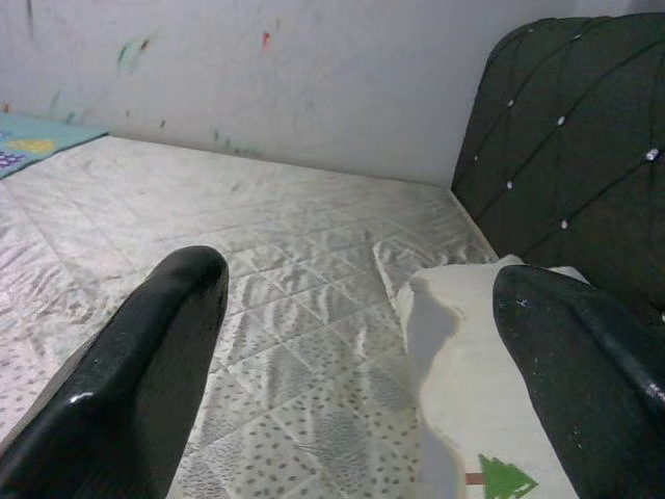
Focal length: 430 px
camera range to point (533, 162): 95.5 cm
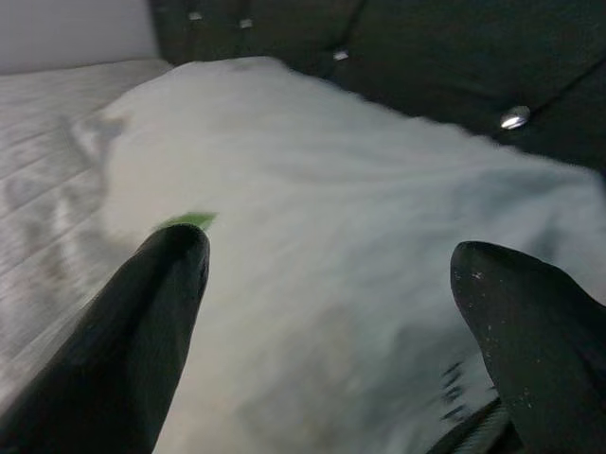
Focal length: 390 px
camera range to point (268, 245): 21.7 cm
